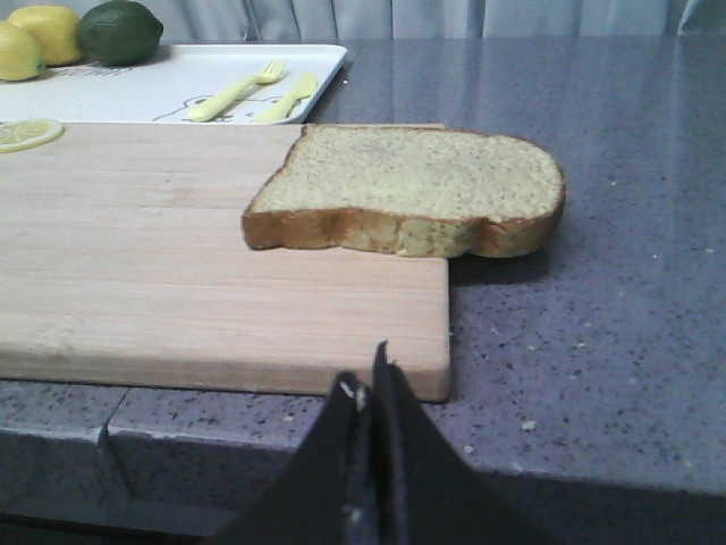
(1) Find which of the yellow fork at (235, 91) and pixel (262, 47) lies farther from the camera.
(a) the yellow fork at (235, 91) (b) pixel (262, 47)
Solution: b
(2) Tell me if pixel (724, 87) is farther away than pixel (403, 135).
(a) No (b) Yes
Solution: b
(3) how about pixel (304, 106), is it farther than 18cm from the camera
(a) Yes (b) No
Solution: a
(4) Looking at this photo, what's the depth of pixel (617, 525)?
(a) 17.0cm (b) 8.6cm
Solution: a
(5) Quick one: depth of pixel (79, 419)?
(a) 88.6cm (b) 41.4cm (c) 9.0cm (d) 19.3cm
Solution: d
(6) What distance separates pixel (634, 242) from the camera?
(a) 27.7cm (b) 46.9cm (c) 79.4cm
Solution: a
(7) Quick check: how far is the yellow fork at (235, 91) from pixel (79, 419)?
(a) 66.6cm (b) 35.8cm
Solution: b
